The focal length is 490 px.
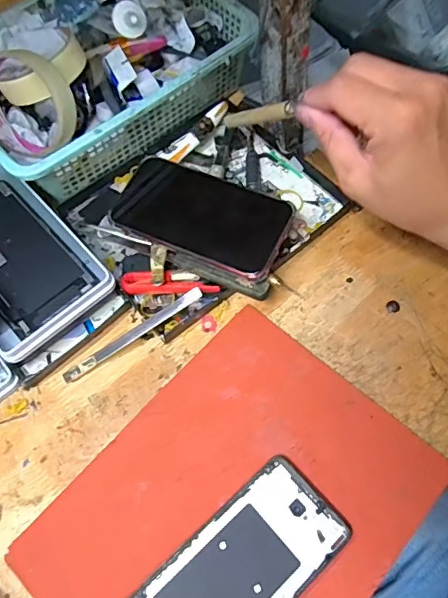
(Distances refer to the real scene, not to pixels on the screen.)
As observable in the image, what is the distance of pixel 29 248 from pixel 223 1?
292mm

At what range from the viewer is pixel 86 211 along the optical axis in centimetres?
45.8

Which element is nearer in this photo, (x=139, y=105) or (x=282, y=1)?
(x=282, y=1)

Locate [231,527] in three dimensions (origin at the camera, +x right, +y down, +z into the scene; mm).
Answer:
(5, 153, 319)

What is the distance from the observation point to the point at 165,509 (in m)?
0.34

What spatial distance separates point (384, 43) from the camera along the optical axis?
0.65m

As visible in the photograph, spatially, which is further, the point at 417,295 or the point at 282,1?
the point at 417,295

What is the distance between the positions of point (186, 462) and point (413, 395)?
176 mm

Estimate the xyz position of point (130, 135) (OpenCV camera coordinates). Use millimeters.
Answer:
(-83, -145, 445)

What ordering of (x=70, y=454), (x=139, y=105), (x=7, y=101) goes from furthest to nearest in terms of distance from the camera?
(x=7, y=101) > (x=139, y=105) > (x=70, y=454)

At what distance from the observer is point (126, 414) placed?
375mm

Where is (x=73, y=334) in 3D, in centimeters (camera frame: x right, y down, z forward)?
(-12.3, 2.9, 40.9)

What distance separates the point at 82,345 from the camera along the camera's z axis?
404mm

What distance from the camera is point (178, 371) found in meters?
0.39

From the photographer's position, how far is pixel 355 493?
32.2cm

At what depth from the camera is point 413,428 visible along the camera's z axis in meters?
0.34

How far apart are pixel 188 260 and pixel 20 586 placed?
0.848ft

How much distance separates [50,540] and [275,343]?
211mm

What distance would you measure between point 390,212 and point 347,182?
0.03 m

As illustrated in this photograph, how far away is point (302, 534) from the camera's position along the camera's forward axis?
0.31 meters

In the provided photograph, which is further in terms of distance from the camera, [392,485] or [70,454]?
[70,454]

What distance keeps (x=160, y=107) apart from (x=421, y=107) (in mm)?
248

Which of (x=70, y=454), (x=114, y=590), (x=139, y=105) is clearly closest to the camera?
(x=114, y=590)
